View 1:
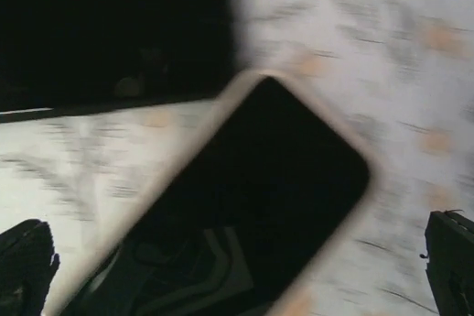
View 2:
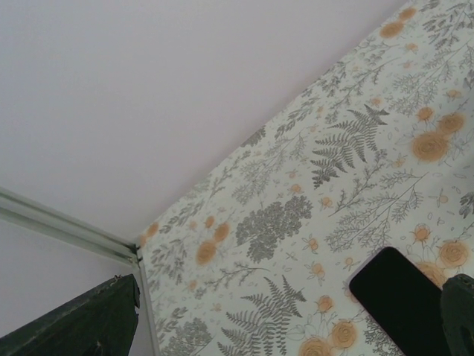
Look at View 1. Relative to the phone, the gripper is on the right.
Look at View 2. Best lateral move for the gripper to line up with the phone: right.
